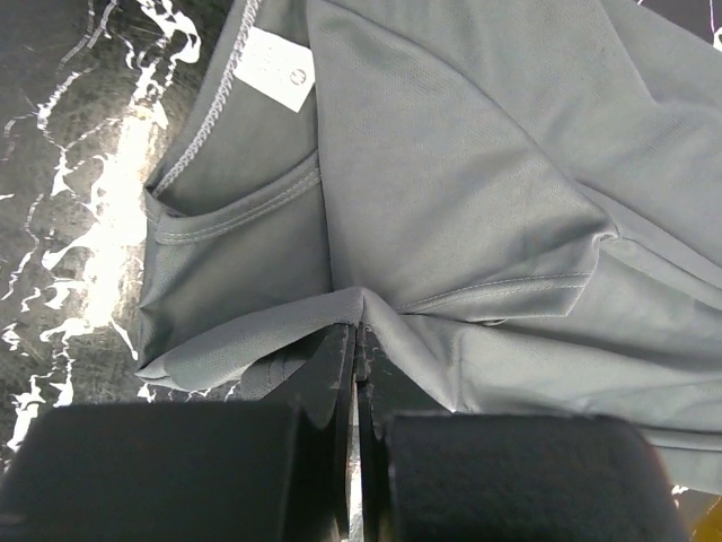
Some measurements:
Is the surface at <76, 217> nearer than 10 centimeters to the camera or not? No
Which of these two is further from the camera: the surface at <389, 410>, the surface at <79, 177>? The surface at <79, 177>
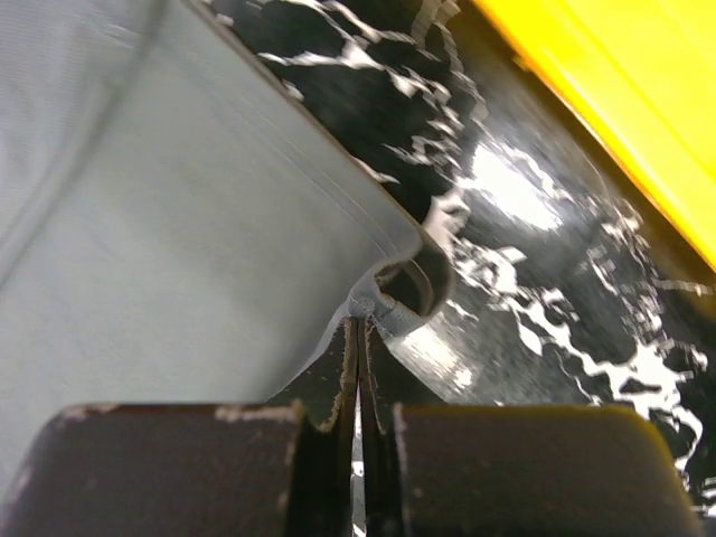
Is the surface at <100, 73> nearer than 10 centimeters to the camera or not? No
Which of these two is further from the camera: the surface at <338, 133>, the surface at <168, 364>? The surface at <168, 364>
